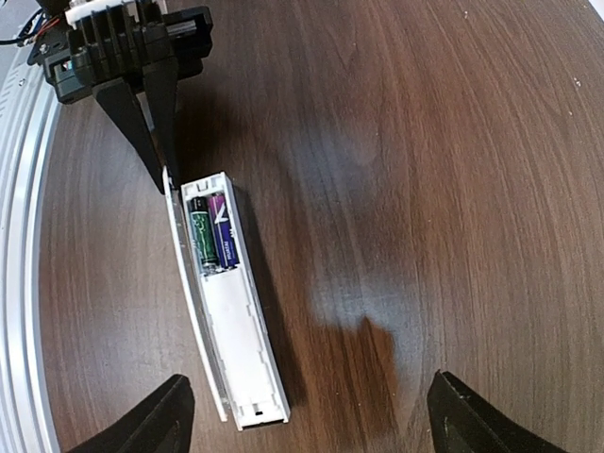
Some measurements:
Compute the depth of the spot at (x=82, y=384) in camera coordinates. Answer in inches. 7.0
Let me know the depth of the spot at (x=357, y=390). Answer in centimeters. 17.7
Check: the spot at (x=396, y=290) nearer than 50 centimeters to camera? Yes
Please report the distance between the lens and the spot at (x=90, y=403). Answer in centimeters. 17.4
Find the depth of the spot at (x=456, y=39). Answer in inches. 9.4
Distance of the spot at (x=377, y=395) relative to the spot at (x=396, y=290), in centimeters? 6.8
